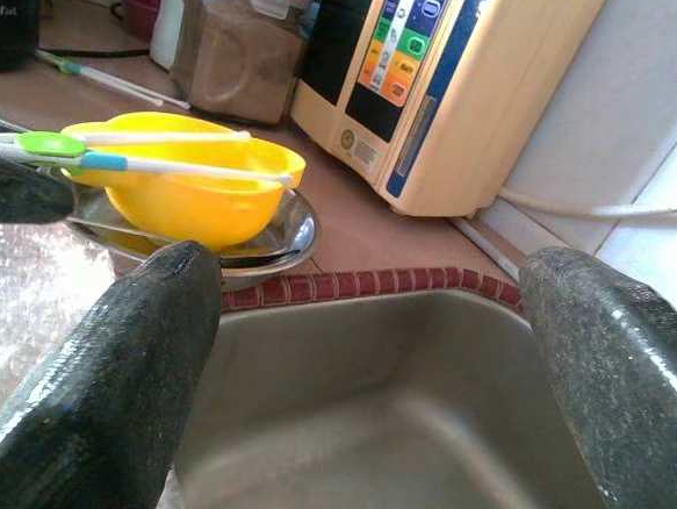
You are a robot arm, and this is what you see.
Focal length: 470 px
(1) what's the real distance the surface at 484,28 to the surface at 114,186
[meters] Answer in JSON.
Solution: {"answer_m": 0.271}
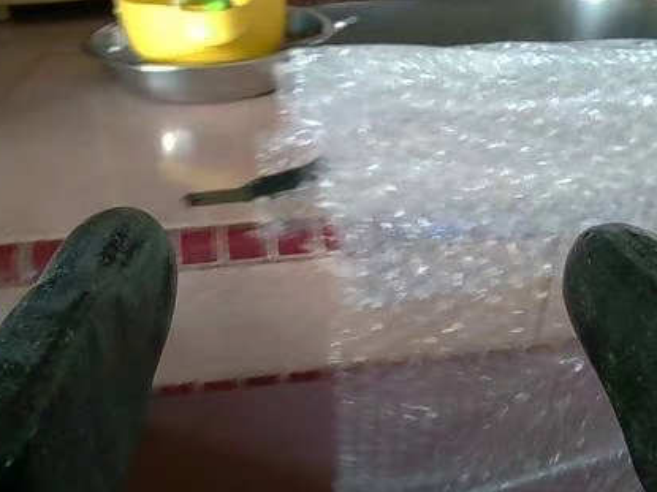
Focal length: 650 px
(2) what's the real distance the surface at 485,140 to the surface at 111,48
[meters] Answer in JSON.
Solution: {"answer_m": 0.253}
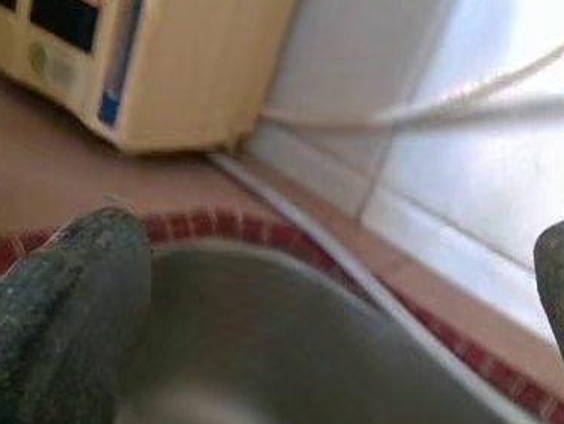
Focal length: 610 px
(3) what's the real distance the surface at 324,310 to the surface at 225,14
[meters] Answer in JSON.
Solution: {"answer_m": 0.205}
